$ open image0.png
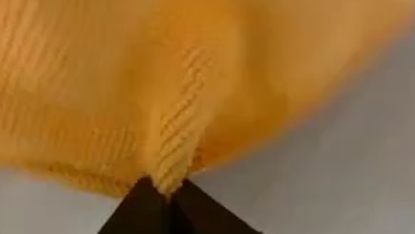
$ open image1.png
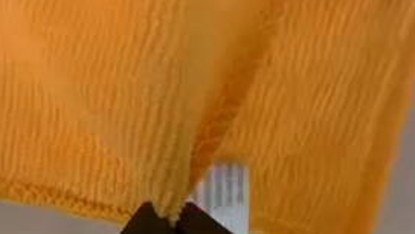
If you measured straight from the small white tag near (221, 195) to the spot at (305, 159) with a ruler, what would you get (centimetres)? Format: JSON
{"result_cm": 2.3}
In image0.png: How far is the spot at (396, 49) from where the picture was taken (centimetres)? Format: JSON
{"result_cm": 10.7}
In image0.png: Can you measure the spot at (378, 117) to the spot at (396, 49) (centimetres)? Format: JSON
{"result_cm": 1.5}
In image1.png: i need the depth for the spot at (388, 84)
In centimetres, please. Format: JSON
{"result_cm": 13.3}
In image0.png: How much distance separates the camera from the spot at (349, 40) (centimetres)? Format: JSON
{"result_cm": 10.7}
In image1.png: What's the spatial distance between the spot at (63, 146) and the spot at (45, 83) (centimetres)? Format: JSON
{"result_cm": 1.6}
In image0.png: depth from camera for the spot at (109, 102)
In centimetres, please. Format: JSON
{"result_cm": 10.9}
